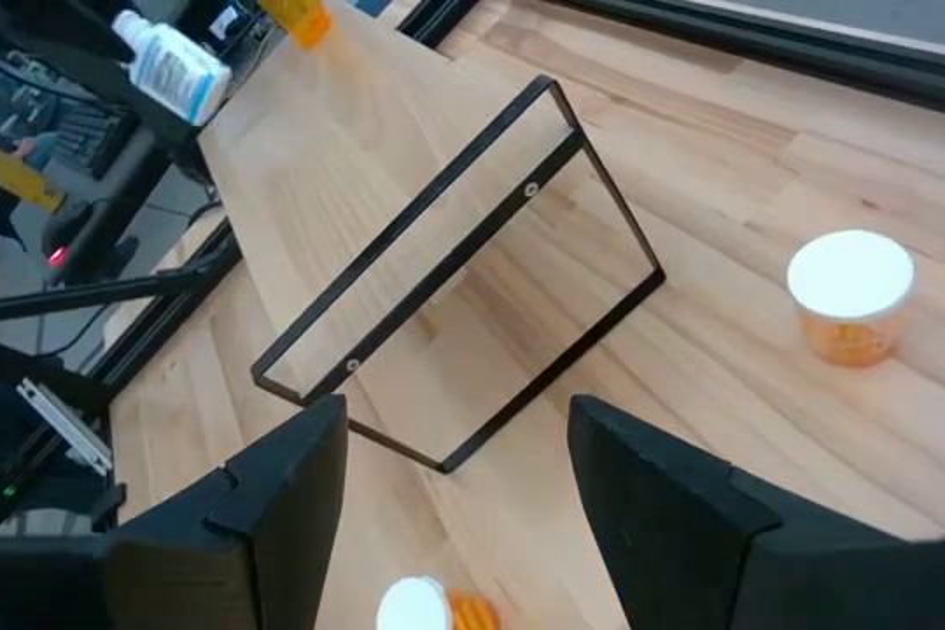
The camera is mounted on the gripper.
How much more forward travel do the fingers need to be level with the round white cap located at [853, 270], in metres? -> 0.148 m.
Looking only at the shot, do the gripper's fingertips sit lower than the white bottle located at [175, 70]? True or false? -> True.
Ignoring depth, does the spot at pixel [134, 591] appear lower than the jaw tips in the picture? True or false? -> True.
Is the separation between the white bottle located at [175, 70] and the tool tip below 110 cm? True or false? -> True.
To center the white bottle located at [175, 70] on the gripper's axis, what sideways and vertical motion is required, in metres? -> 0.194 m to the left and 0.082 m up.
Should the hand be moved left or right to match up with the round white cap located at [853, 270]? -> Right.
